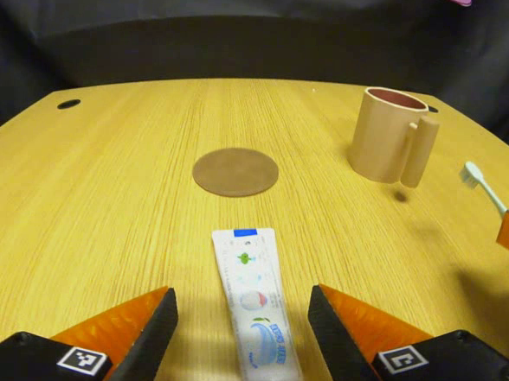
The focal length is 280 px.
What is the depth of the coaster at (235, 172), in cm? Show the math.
Real size ≈ 9.6 cm
Edges: (192, 172), (279, 172)
Apparent size = 279 - 192 = 87 px
Depth = focal length × real size / apparent size = 280 × 9.6 / 87 = 30.9 cm
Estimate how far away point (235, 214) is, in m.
0.249
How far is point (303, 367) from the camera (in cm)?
13.1
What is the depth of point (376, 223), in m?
0.241
